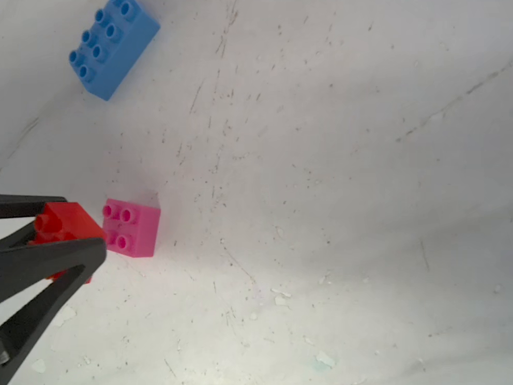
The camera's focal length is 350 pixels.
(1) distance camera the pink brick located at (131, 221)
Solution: Roughly 22.2 cm
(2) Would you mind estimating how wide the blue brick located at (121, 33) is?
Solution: Roughly 3.8 cm
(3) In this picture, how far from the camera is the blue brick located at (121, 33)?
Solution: Roughly 23.9 cm
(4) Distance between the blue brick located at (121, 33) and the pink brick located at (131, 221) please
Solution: Roughly 12.2 cm
